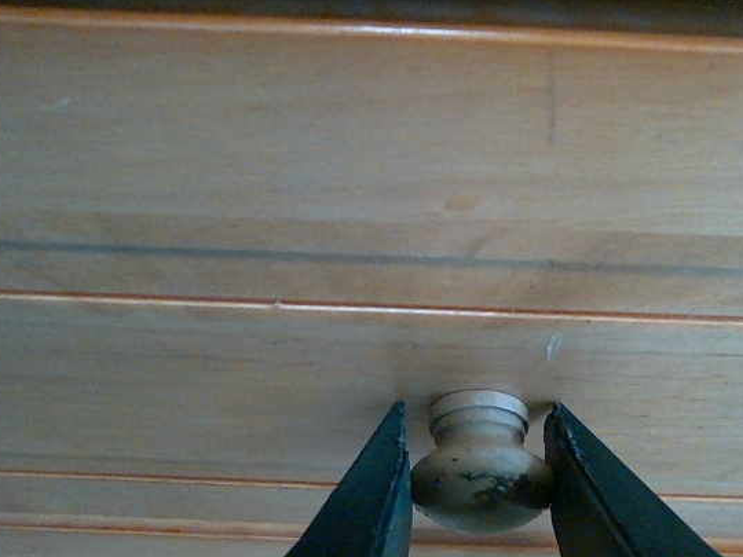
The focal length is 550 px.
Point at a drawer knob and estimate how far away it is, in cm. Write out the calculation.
Pixel: (482, 464)
Opposite edges: (482, 389), (482, 531)
Size in the image = 531 - 389 = 142 px
Actual size: about 2.3 cm
Distance from the camera = focal length * actual size / size in the image = 550 * 2.3 / 142 = 8.9 cm
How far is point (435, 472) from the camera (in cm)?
8.7
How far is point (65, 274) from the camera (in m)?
0.077
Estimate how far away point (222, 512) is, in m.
0.150
